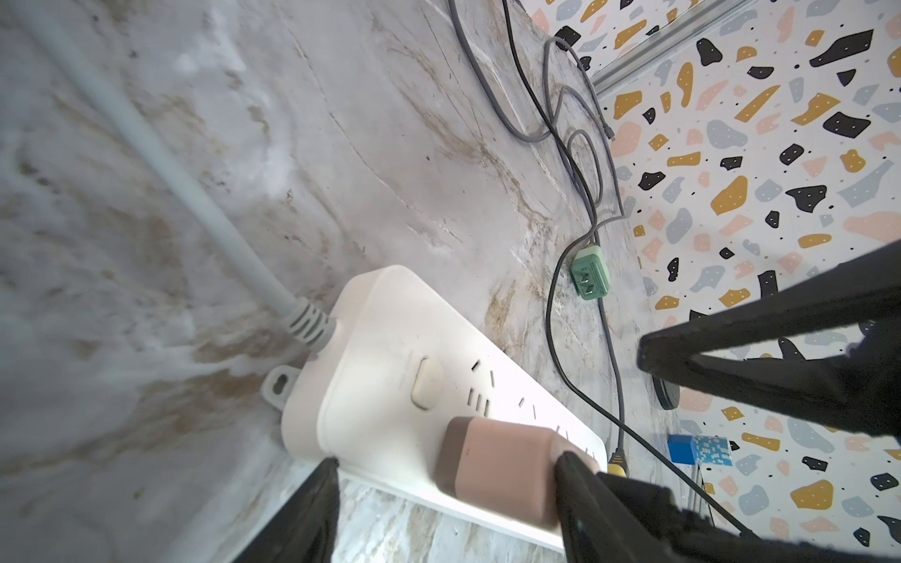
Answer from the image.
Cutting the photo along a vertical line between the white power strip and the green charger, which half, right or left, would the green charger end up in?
right

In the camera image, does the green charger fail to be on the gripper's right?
no

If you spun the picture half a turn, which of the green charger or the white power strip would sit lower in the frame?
the green charger

